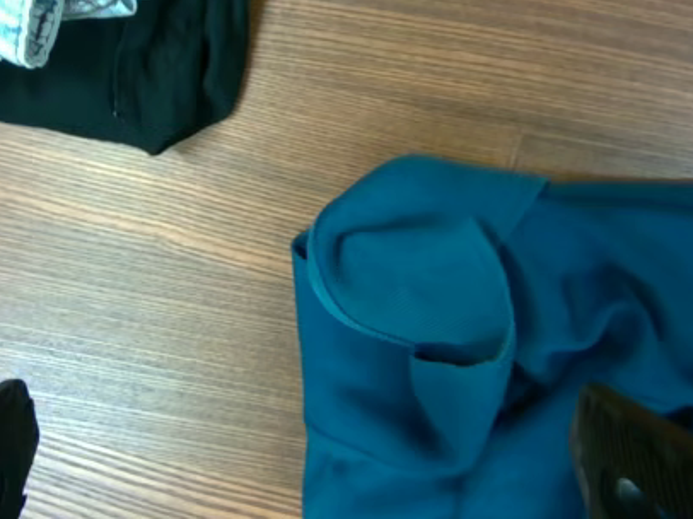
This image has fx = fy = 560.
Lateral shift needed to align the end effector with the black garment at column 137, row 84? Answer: 7 cm to the left
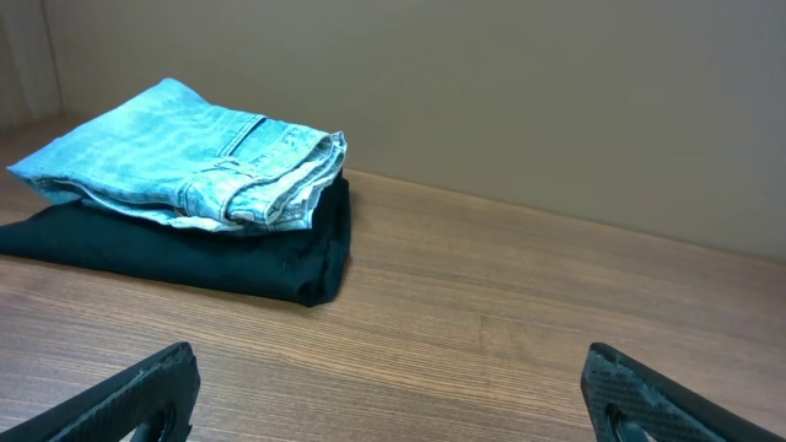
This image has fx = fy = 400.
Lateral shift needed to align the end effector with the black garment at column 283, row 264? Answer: 9 cm to the left
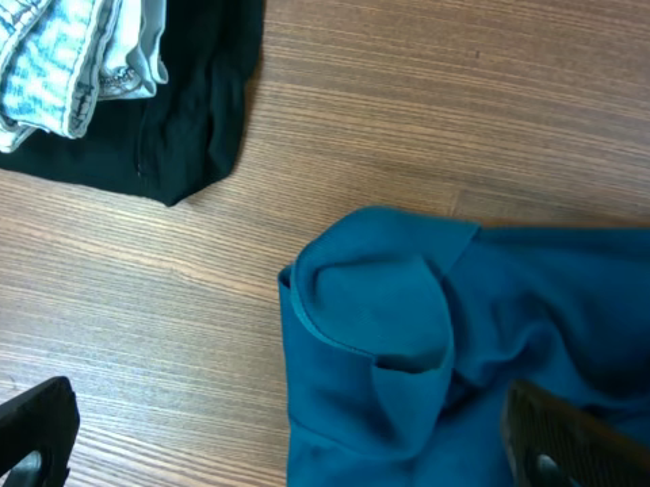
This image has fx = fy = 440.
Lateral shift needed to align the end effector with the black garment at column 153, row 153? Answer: 8 cm to the left
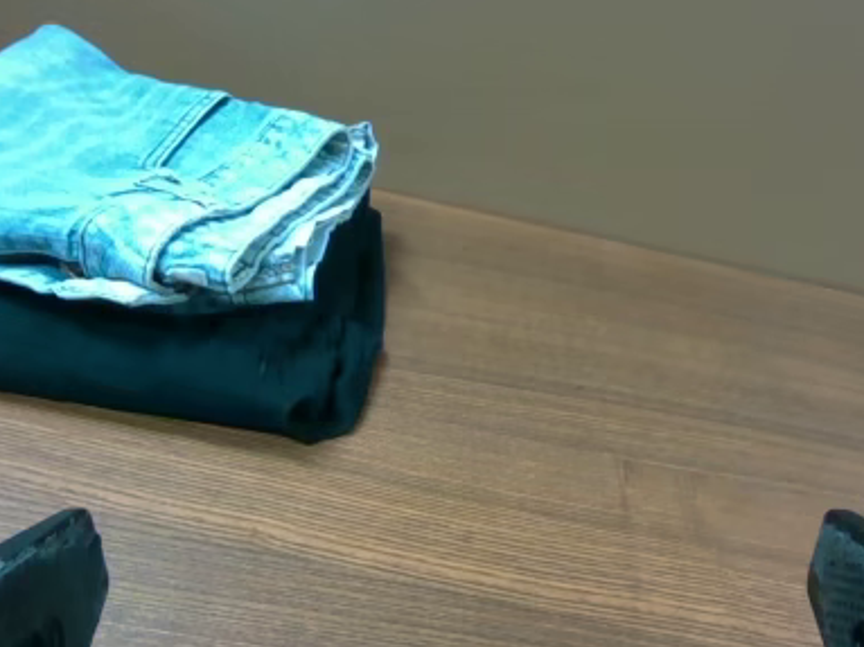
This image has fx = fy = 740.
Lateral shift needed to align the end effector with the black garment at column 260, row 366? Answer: 9 cm to the left
